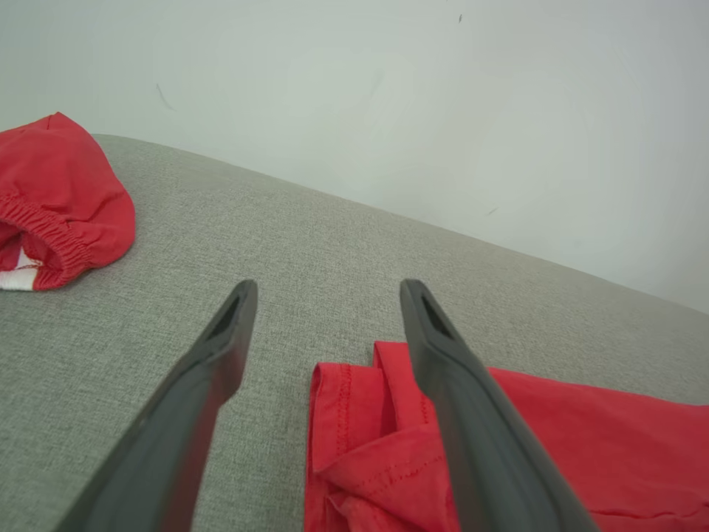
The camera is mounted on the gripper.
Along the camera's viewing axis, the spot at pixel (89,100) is 50 cm out.
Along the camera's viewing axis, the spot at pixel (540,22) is 48 cm out.
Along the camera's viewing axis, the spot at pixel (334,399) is 17 cm out.
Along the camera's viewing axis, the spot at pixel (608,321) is 37 cm out.
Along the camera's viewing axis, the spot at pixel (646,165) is 59 cm out.
